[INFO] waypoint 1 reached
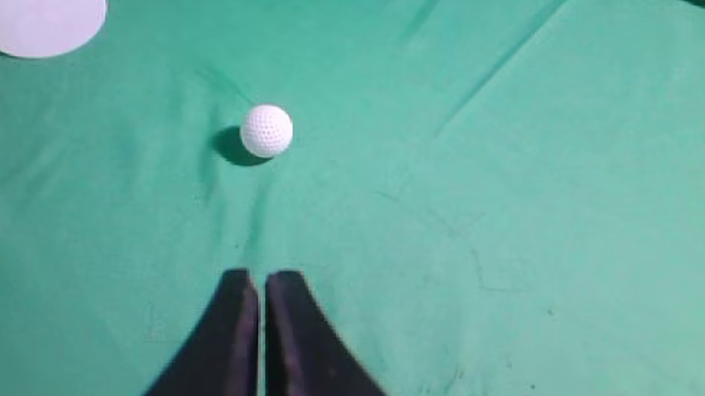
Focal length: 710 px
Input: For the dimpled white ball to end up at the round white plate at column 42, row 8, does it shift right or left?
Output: left
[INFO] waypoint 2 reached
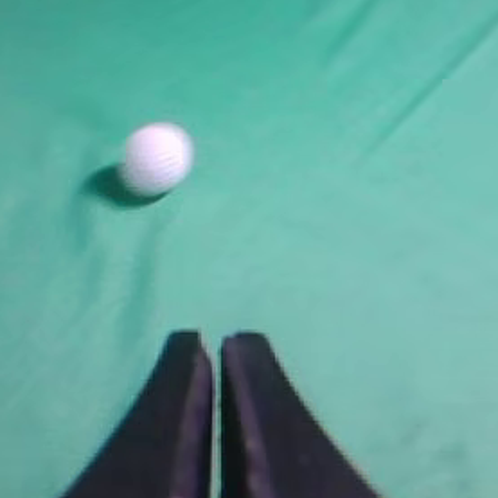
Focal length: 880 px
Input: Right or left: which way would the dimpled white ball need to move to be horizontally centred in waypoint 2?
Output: right
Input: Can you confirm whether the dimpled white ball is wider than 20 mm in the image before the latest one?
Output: Yes.
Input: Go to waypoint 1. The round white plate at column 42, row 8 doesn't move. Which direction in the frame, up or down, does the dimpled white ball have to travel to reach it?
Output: up
